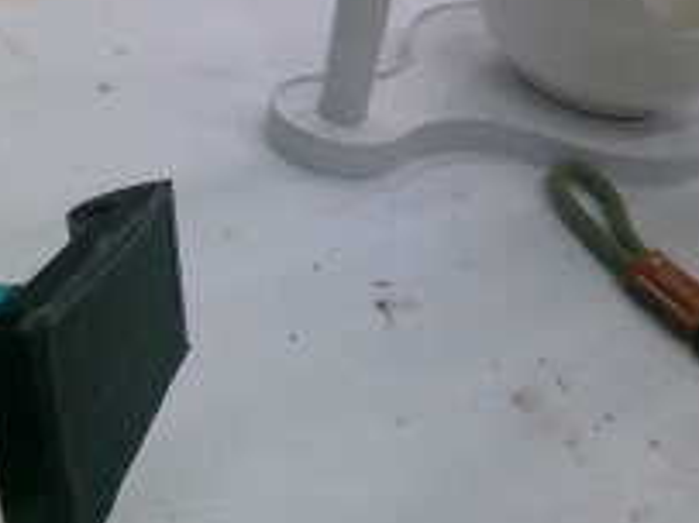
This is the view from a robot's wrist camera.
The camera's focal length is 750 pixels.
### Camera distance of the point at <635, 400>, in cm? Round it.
23 cm.

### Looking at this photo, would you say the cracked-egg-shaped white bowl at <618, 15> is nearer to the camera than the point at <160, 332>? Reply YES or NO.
NO.

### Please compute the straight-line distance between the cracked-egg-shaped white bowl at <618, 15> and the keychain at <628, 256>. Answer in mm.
99 mm.

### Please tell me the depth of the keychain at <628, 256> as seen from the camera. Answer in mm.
271 mm.

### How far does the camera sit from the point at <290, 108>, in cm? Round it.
30 cm.

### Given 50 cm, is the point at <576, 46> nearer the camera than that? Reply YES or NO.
YES.

